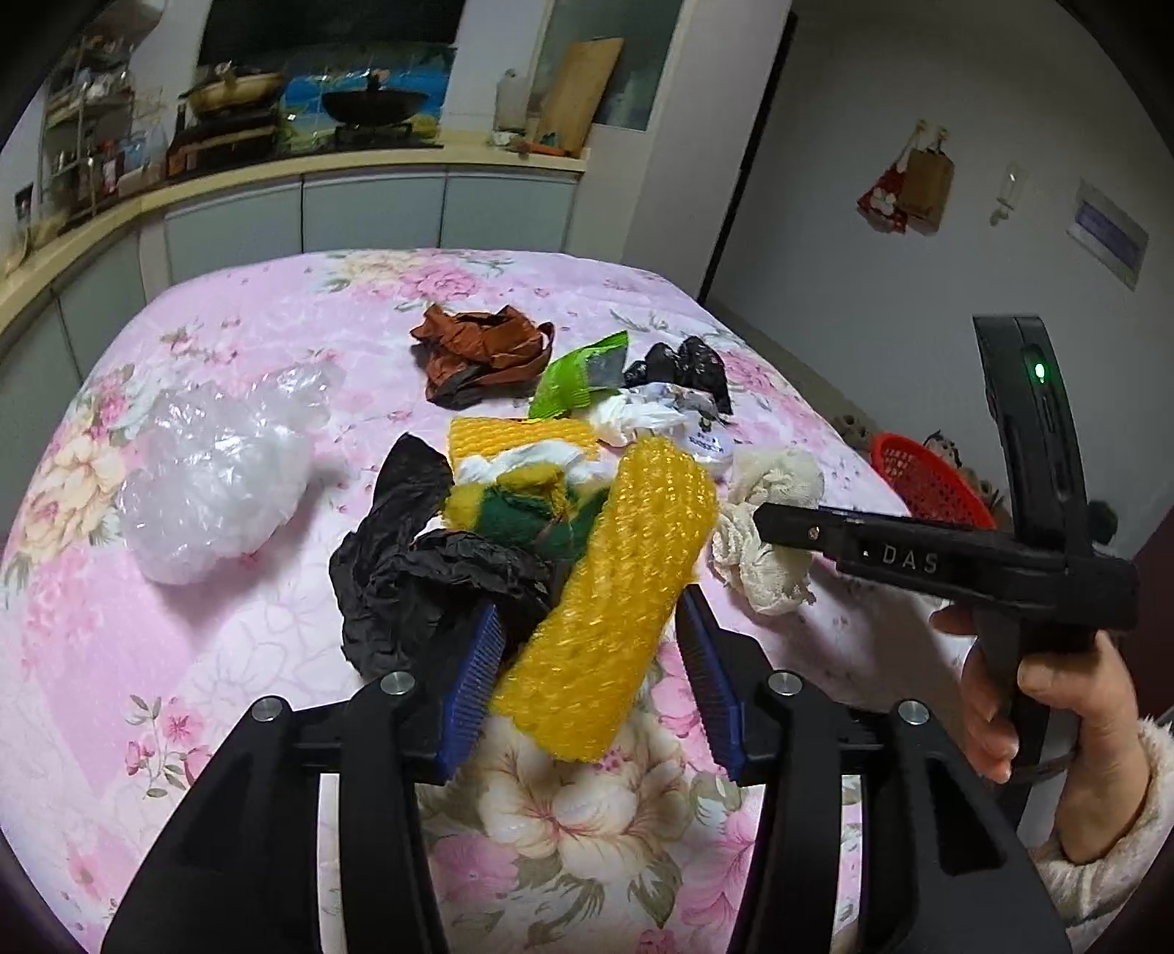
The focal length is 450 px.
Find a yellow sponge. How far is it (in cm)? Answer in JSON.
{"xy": [572, 687], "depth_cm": 9.9}
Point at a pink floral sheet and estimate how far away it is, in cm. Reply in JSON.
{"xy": [601, 829], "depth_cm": 12.0}
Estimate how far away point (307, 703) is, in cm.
12.6
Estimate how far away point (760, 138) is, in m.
1.769
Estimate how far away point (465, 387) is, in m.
0.264
